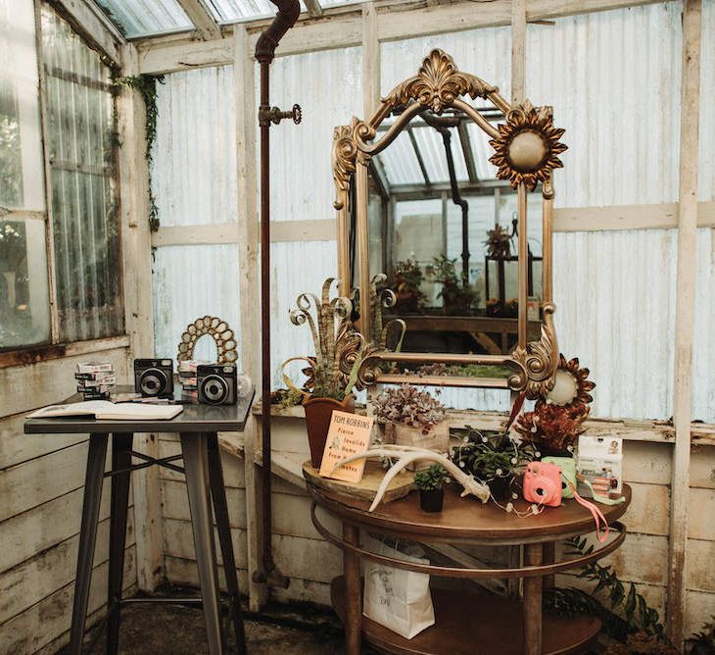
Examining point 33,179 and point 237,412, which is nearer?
point 237,412

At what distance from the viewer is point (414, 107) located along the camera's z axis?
219 cm

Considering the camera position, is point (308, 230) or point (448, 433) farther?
point (308, 230)

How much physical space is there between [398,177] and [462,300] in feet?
1.67

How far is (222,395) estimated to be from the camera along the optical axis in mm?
1966

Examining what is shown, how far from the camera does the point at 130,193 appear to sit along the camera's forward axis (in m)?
2.73

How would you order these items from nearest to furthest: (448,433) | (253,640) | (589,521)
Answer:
(589,521)
(448,433)
(253,640)

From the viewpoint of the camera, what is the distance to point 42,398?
2301mm

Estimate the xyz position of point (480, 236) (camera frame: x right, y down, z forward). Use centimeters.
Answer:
(43, -32, 212)

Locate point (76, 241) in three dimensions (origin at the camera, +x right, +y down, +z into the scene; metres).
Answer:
(-1.17, -0.36, 2.51)

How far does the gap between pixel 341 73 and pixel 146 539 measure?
2251mm

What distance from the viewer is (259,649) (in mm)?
2416

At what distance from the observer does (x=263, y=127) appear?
234 cm

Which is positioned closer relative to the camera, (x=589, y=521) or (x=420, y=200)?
(x=589, y=521)

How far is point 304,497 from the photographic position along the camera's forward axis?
2629mm

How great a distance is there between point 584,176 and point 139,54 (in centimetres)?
200

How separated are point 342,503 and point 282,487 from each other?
0.91m

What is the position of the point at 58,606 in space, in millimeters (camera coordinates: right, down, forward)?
(-1166, 1086, 2354)

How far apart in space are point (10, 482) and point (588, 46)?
8.47 ft

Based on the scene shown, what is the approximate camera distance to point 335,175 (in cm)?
229

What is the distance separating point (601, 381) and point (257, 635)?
5.64 ft

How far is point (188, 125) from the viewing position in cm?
271

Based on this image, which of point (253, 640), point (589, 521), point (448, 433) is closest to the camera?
point (589, 521)
